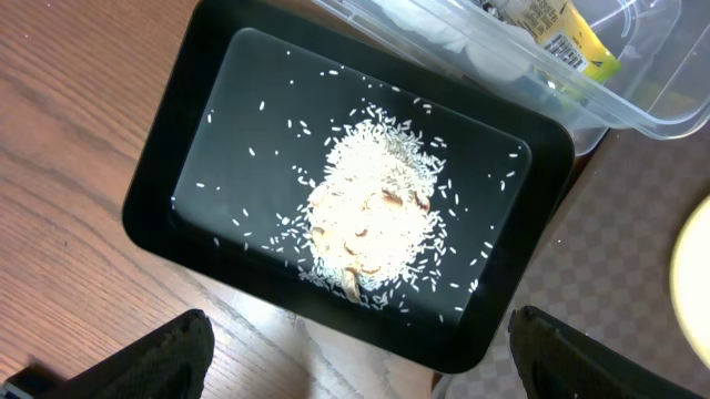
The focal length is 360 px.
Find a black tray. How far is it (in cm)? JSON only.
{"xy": [255, 49], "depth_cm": 27.5}
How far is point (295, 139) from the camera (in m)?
0.28
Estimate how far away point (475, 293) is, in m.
0.28
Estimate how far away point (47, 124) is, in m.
0.29
